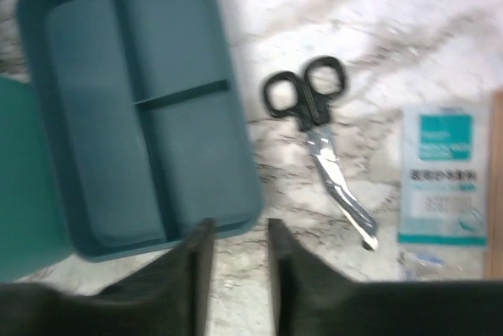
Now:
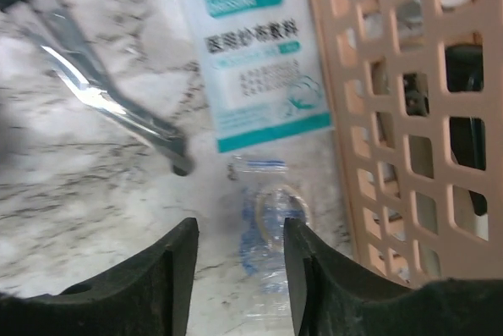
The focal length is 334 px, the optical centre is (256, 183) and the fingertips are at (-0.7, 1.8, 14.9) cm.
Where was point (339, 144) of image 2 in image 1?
[490, 262]
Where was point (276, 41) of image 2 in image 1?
[459, 182]
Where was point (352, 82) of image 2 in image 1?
out of view
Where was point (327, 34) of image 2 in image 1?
[499, 187]
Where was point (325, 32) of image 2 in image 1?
[498, 185]
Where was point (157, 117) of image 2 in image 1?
[364, 208]
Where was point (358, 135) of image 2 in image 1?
out of view
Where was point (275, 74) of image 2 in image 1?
[453, 202]
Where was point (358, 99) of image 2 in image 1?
out of view
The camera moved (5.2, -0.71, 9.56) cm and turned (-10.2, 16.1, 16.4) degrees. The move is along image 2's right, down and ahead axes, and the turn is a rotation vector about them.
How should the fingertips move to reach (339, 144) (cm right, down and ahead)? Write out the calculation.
Same point in image 1: (490, 262)
Lens distortion: small, but the shift is too small to rely on once the turn is undone
Depth by eye ≈ 17.2 cm
Right of the camera = (x − centre x) × depth ÷ focal length = (339 − 256) × 17.2 ÷ 334 = 4.3 cm
Down from the camera = (y − centre y) × depth ÷ focal length = (144 − 183) × 17.2 ÷ 334 = -2.0 cm
From the fingertips = (right, down, depth) − fingertips = (4.3, -2.0, 17.2) − (-0.7, 1.8, 14.9) = (5.0, -3.8, 2.3) cm
Between the fingers? no
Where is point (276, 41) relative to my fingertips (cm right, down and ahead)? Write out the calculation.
Same point in image 1: (459, 182)
Lens distortion: small
Corrected for the turn = (459, 182) rotated by (10.2, -16.1, -16.4) degrees = (336, 86)
Parallax in x = 336 − 276 = 60 px
Pixels from centre = 336 − 256 = 80 px
Depth = (focal length × move right − pixels from centre × move ahead) ÷ parallax = (334 × 5.2 − 80 × 9.56) ÷ 60 = (1736.8 − 764.8) ÷ 60 = 972 ÷ 60 = 16.2 cm
Right of the camera = (x − centre x) × depth ÷ focal length = (276 − 256) × 16.2 ÷ 334 = 1.0 cm
Down from the camera = (y − centre y) × depth ÷ focal length = (41 − 183) × 16.2 ÷ 334 = -6.9 cm
From the fingertips = (right, down, depth) − fingertips = (1.0, -6.9, 16.2) − (-0.7, 1.8, 14.9) = (1.7, -8.7, 1.3) cm
Between the fingers? no
